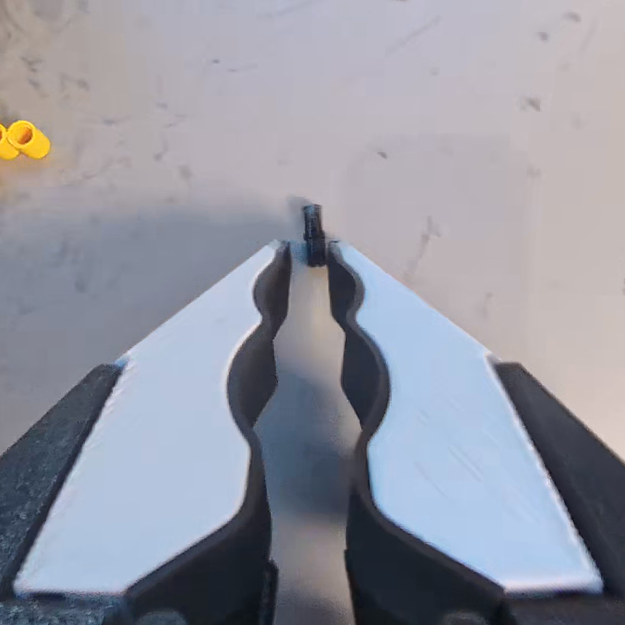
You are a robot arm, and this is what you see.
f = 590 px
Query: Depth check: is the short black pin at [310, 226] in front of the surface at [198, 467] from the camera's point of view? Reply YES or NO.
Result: NO
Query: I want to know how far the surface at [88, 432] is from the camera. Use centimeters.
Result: 8.2 cm
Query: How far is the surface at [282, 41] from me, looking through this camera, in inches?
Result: 6.4 in
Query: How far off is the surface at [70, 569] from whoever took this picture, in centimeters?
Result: 6.5 cm
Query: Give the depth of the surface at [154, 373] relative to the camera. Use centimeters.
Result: 9.3 cm
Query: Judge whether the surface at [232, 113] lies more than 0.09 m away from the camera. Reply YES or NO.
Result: YES
